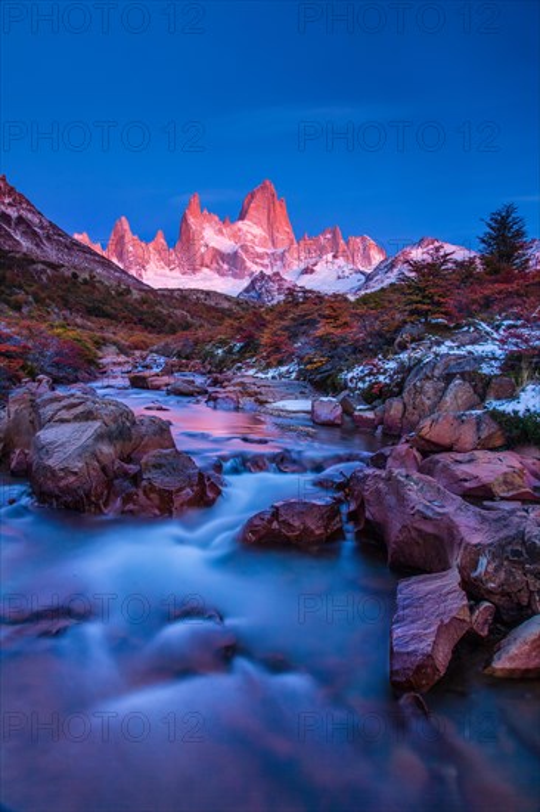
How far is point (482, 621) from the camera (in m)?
3.186
